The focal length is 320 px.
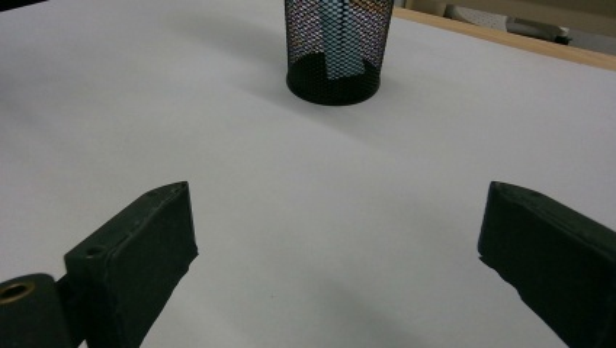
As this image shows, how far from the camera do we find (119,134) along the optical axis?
0.765 feet

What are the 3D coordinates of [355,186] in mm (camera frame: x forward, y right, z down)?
(197, 30, 8)

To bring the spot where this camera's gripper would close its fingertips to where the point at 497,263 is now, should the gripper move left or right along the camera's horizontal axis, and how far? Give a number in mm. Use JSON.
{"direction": "right", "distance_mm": 44}

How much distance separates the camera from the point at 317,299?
5.83 inches

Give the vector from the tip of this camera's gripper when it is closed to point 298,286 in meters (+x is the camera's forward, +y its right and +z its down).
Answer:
(0.040, -0.013, 0.048)

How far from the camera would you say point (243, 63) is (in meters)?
0.31

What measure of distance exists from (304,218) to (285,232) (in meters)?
0.01

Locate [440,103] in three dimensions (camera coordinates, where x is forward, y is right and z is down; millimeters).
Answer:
(259, 110, -58)

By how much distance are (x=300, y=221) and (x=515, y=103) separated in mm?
210

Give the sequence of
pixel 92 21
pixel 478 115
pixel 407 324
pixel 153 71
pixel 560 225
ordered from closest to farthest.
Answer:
pixel 560 225, pixel 407 324, pixel 478 115, pixel 153 71, pixel 92 21

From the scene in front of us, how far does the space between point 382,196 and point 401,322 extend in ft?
0.24

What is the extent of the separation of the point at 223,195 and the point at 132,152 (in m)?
0.08

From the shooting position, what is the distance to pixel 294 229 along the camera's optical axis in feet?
0.57

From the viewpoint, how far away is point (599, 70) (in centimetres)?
29.7

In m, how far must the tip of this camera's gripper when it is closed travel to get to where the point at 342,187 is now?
0.09

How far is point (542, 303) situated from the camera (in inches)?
2.95

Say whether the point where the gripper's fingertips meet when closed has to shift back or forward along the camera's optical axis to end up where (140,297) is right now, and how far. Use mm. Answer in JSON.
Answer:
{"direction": "back", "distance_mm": 47}

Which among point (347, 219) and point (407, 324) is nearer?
point (407, 324)

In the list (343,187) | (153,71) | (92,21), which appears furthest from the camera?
(92,21)

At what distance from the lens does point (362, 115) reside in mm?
248

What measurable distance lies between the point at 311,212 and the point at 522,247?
116 mm

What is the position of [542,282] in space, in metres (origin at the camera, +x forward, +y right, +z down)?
(0.075, 0.056, 0.026)

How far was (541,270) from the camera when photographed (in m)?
0.07

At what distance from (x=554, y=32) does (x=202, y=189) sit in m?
2.12

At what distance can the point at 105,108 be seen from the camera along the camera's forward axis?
0.838ft

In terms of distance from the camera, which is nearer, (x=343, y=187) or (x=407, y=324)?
(x=407, y=324)

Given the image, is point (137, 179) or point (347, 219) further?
point (137, 179)
